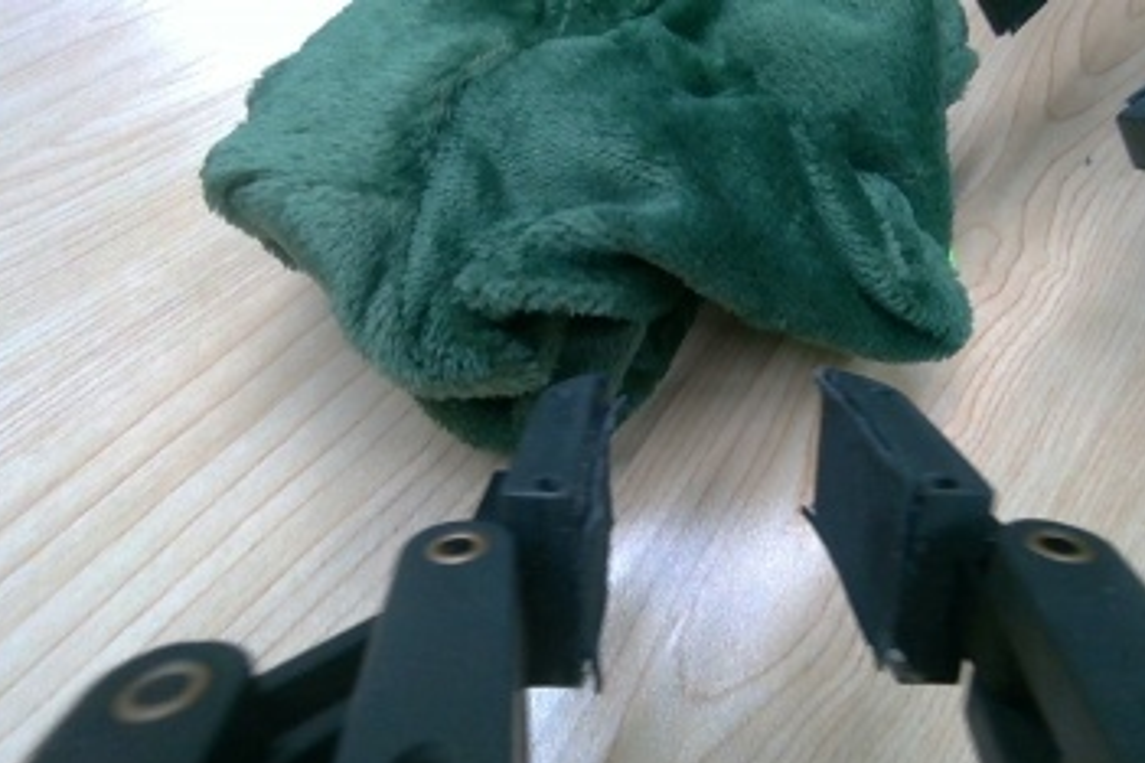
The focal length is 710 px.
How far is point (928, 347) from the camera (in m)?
0.133
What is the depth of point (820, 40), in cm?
14.6
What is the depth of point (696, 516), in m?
0.148
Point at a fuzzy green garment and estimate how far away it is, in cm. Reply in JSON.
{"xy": [539, 171], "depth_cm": 12.6}
